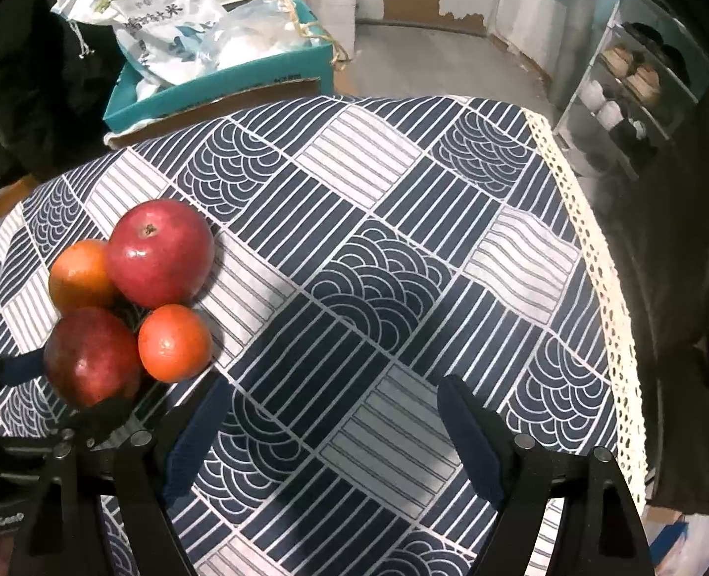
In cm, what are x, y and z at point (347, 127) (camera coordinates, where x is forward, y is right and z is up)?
(21.9, -0.4, 12.7)

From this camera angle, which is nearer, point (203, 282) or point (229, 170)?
point (203, 282)

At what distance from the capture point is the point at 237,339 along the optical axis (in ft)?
0.59

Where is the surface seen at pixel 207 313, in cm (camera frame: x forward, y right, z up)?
(18.5, -9.7, -1.7)

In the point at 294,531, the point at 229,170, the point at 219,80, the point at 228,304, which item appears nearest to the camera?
the point at 294,531

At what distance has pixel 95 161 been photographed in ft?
0.67

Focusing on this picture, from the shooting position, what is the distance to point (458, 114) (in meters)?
0.23

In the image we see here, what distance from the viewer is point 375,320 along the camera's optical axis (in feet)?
0.61

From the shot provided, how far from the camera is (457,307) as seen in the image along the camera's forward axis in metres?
0.19

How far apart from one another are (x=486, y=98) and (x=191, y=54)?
0.97m

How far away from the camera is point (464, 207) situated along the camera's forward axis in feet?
0.69

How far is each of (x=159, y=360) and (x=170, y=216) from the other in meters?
0.08

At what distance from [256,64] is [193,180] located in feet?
0.77

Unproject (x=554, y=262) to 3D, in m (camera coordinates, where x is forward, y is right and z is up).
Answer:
(0.185, 0.144, 0.020)

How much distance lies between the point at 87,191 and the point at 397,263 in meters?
0.29

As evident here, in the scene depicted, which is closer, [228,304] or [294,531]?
[294,531]

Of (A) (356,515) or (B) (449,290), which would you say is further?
(B) (449,290)

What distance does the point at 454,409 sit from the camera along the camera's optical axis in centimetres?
9.8

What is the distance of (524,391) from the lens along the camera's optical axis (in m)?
0.16

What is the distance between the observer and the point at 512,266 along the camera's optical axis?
190 mm

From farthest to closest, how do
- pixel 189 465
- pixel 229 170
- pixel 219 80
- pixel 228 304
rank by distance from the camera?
pixel 219 80 → pixel 229 170 → pixel 228 304 → pixel 189 465

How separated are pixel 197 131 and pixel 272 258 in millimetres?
136

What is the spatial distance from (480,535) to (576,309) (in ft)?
0.52
